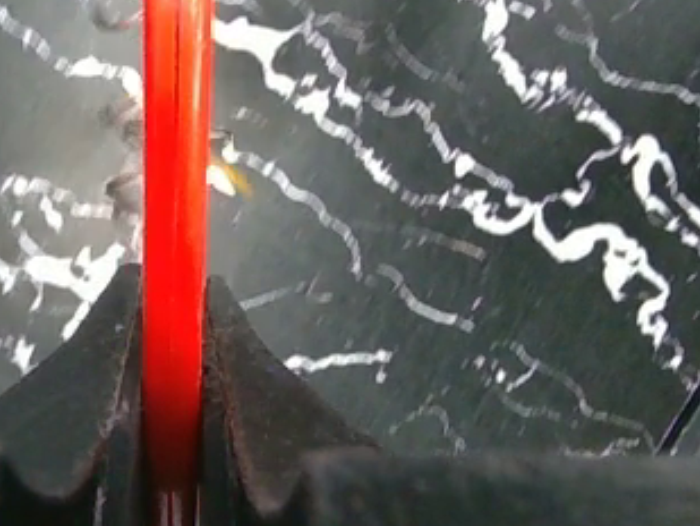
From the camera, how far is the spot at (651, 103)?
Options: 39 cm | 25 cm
39 cm
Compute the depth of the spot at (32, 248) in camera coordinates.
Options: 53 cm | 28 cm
28 cm
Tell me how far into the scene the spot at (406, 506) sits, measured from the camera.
3 cm
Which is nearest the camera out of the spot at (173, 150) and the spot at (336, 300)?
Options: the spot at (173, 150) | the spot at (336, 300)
the spot at (173, 150)
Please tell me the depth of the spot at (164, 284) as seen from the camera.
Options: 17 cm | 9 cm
9 cm
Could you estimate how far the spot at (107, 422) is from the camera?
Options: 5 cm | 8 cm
8 cm
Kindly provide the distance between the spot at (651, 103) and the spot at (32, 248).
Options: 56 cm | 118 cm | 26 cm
26 cm
